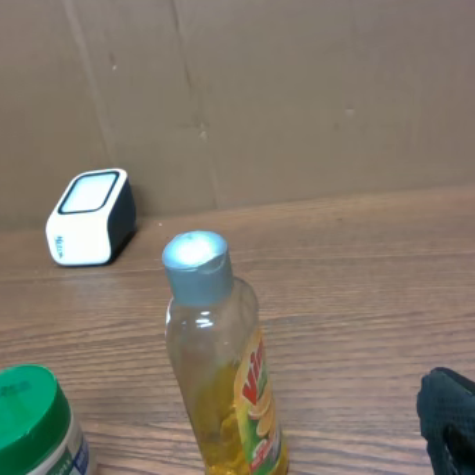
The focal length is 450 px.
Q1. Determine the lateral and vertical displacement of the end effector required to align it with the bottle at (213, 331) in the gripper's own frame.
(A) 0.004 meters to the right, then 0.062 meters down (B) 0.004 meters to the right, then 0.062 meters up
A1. (A)

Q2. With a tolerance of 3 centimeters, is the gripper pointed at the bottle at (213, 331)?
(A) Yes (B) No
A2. (B)

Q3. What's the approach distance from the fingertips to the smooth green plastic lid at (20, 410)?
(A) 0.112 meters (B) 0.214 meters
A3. (A)

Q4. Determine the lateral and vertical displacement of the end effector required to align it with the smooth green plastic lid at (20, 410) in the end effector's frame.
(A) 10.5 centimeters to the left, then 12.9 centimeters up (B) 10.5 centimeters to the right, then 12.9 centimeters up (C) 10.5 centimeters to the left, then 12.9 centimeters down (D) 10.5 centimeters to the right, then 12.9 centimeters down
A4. (C)

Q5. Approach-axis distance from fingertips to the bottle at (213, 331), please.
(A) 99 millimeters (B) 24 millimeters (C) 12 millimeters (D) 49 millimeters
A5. (A)

